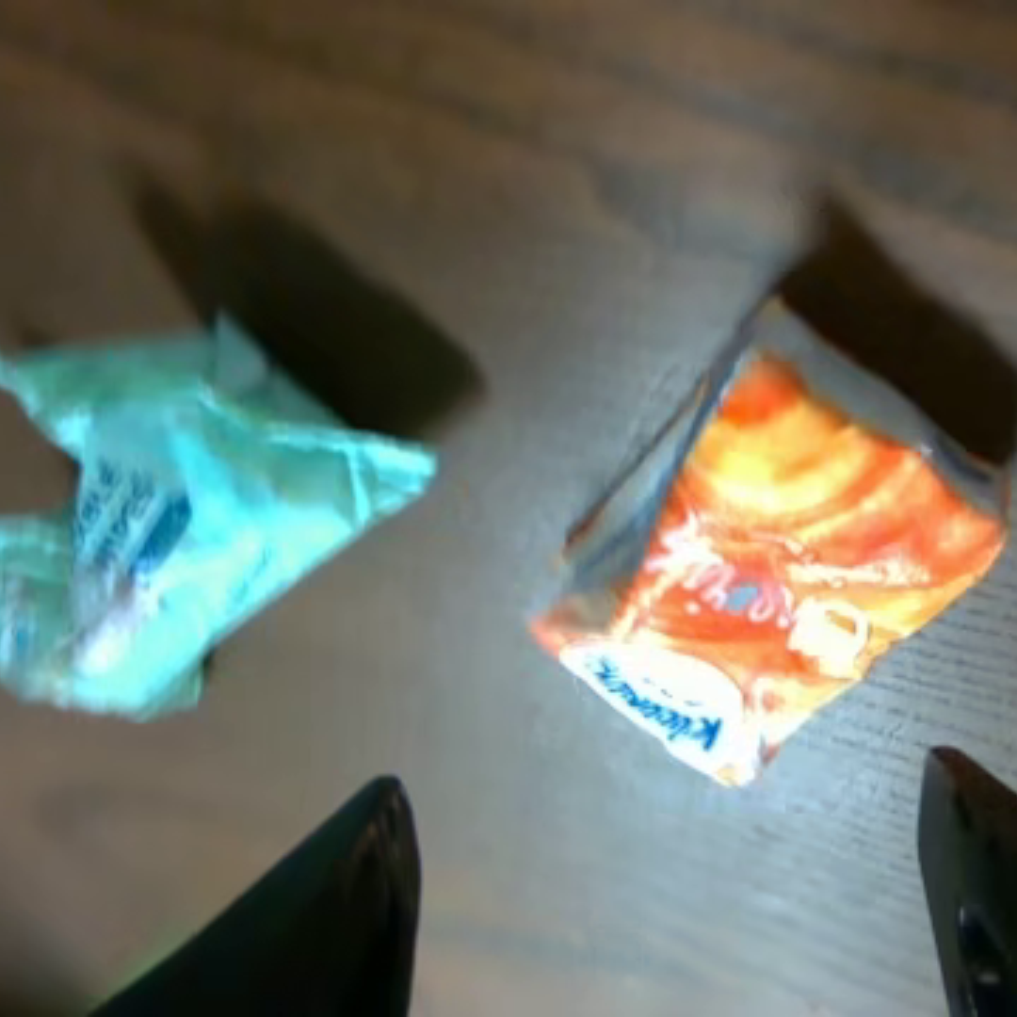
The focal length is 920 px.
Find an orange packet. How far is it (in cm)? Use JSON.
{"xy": [798, 526], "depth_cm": 14.1}
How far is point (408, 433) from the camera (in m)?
0.193
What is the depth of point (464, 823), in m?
0.239
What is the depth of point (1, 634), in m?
0.200
